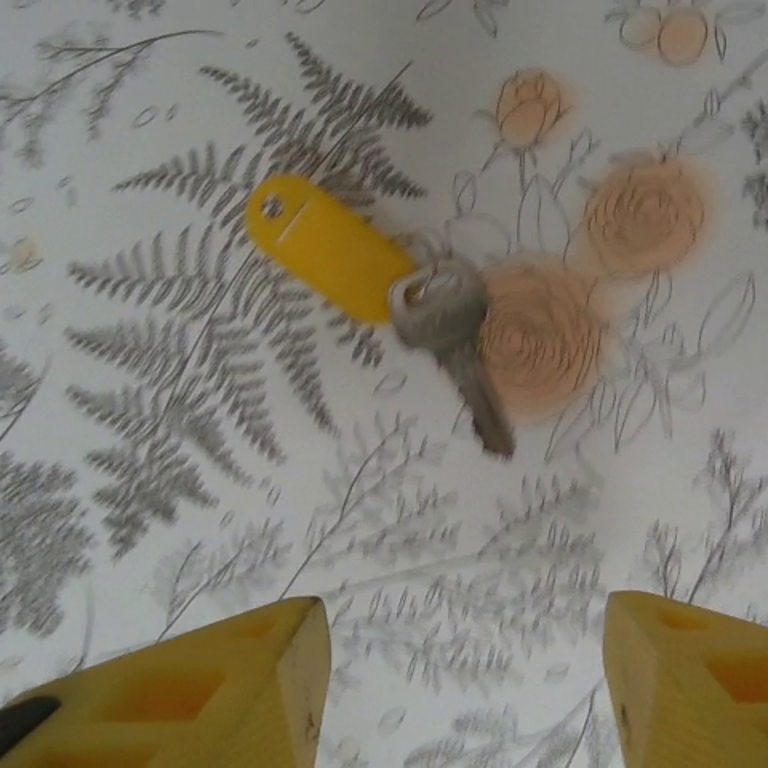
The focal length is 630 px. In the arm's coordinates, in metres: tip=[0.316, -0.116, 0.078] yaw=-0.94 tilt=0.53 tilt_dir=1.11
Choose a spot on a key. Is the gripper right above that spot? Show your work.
Key: at (375, 280)
Spot straight below the gripper: (532, 531)
Offset right in the picture ≈ -0.037 m
Offset up in the picture ≈ 0.064 m
Picture right, in the arm's axes = (cos(yaw), sin(yaw)) = (cos(-0.94), sin(-0.94)) = (0.590, -0.808)
Picture up, in the arm's axes = (-sin(yaw), cos(yaw)) = (0.808, 0.590)
Move = offset right × picture right + offset up × picture up = -0.037 × (0.590, -0.808) + 0.064 × (0.808, 0.590) = (0.030, 0.068) m
New position = tip + move = (0.316, -0.116) + (0.030, 0.068) = (0.346, -0.048) m
Length of the move = √(0.030² + 0.068²) = 0.074 m
Lined up (within 0.02 m)? 0.074 ≥ 0.02, so no
